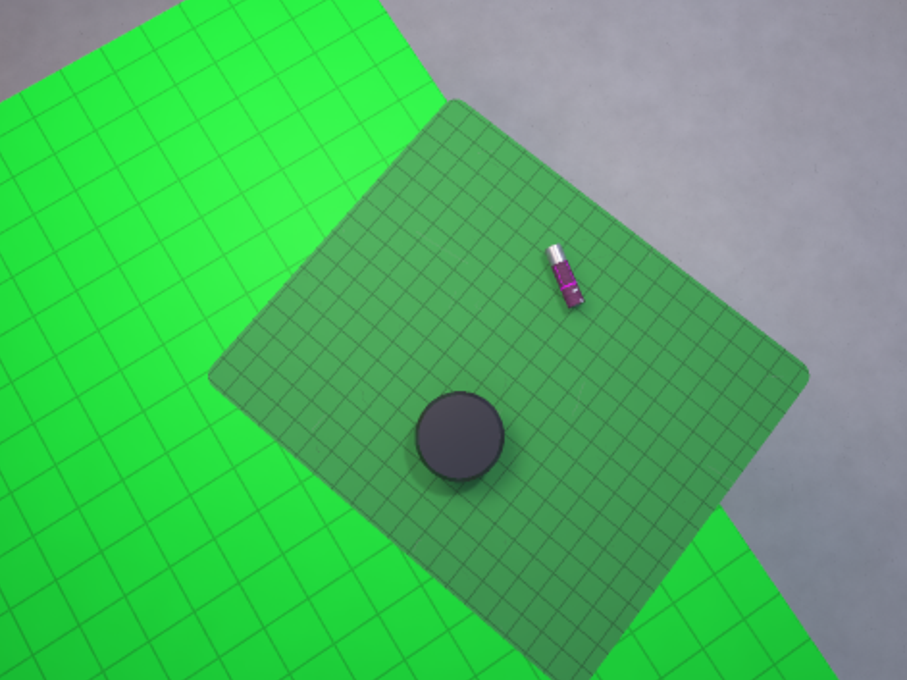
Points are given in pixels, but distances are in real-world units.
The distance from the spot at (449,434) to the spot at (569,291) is 7 in.
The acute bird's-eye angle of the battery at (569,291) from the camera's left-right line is 69°.
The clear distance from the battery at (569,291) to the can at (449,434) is 5 in.
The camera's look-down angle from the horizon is 82°.
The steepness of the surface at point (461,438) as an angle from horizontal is 0°.
